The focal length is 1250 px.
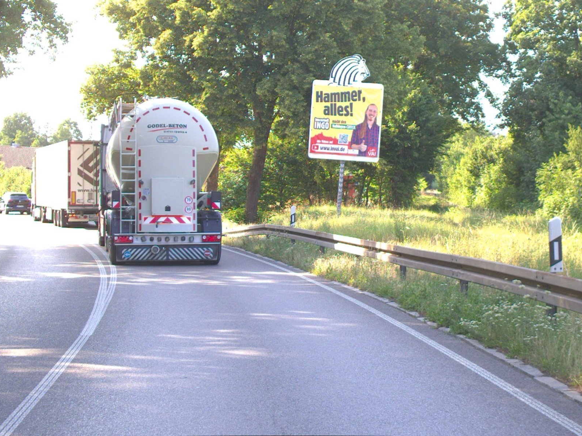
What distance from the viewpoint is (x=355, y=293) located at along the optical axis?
20.2m

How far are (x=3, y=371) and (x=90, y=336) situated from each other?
2.81 m

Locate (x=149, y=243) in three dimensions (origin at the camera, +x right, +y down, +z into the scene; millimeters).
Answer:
(-3114, 573, 27429)

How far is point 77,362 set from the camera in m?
11.6

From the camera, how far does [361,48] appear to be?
48083mm

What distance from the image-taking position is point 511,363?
11.5m

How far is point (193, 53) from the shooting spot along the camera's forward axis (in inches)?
1895

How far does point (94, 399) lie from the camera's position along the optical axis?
31.1 feet

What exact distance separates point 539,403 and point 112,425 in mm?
3257

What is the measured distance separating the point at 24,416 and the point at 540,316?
556 centimetres

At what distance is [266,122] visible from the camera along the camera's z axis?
45507 millimetres

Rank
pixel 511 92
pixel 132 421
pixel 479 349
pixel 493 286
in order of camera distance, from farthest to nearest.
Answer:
pixel 511 92, pixel 493 286, pixel 479 349, pixel 132 421

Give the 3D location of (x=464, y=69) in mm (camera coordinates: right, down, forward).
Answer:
(10274, -8740, 73734)

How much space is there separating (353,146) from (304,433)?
36170 mm

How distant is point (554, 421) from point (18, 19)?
32.9m

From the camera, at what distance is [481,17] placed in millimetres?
74944

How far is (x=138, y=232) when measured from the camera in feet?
90.6

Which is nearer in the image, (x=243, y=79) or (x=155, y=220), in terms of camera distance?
(x=155, y=220)

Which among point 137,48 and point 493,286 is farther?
point 137,48

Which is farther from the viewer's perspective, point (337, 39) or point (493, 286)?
point (337, 39)

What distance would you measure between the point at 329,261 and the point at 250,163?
92.4 ft

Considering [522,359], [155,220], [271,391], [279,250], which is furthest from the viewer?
[279,250]

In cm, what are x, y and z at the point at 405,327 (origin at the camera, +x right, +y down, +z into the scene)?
(137, 130, 1493)
